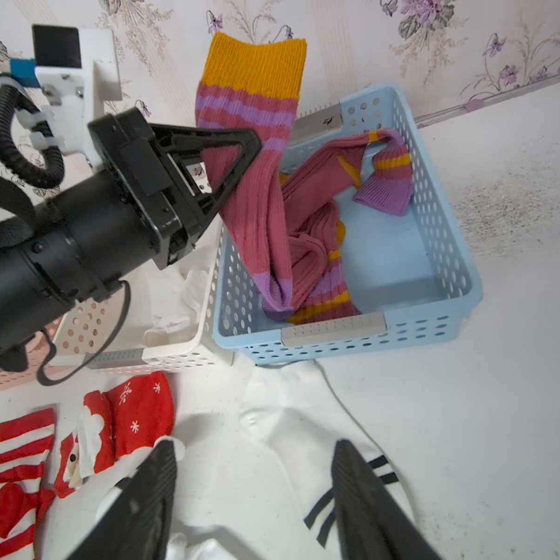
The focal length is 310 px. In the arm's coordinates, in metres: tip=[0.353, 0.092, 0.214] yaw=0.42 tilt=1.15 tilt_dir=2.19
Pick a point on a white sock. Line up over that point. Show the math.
White sock: at (293, 416)
Going straight down, the gripper lands at: (354, 505)
Gap right in the image ≈ -0.043 m
Gap up in the image ≈ 0.065 m
Image right, in the arm's axes = (cos(yaw), sin(yaw)) = (cos(0.42), sin(0.42)) = (0.913, 0.408)
Image up, in the arm's axes = (-sin(yaw), cos(yaw)) = (-0.408, 0.913)
Move = gap right × image right + gap up × image up = -0.043 × (0.913, 0.408) + 0.065 × (-0.408, 0.913) = (-0.066, 0.042) m
New position = tip + move = (0.353, 0.092) + (-0.066, 0.042) = (0.287, 0.134) m
Distance to move = √((-0.066)² + 0.042²) = 0.078 m
Lined up before the move (within 0.02 m)? 0.078 ≥ 0.02, so no
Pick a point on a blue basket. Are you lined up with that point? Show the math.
Blue basket: at (411, 275)
Going straight down, the gripper lands at: (354, 505)
Gap right in the image ≈ 0.093 m
Gap up in the image ≈ 0.183 m
Image right, in the arm's axes = (cos(yaw), sin(yaw)) = (cos(0.42), sin(0.42)) = (0.913, 0.408)
Image up, in the arm's axes = (-sin(yaw), cos(yaw)) = (-0.408, 0.913)
Move = gap right × image right + gap up × image up = 0.093 × (0.913, 0.408) + 0.183 × (-0.408, 0.913) = (0.010, 0.205) m
New position = tip + move = (0.353, 0.092) + (0.010, 0.205) = (0.363, 0.297) m
Distance to move = √(0.010² + 0.205²) = 0.205 m
Lined up (within 0.02 m)? 0.205 ≥ 0.02, so no
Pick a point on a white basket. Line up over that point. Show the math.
White basket: at (88, 323)
Going straight down, the gripper lands at: (354, 505)
Gap right in the image ≈ -0.299 m
Gap up in the image ≈ 0.186 m
Image right, in the arm's axes = (cos(yaw), sin(yaw)) = (cos(0.42), sin(0.42)) = (0.913, 0.408)
Image up, in the arm's axes = (-sin(yaw), cos(yaw)) = (-0.408, 0.913)
Move = gap right × image right + gap up × image up = -0.299 × (0.913, 0.408) + 0.186 × (-0.408, 0.913) = (-0.349, 0.048) m
New position = tip + move = (0.353, 0.092) + (-0.349, 0.048) = (0.004, 0.140) m
Distance to move = √((-0.349)² + 0.048²) = 0.352 m
Lined up before the move (within 0.02 m)? 0.352 ≥ 0.02, so no
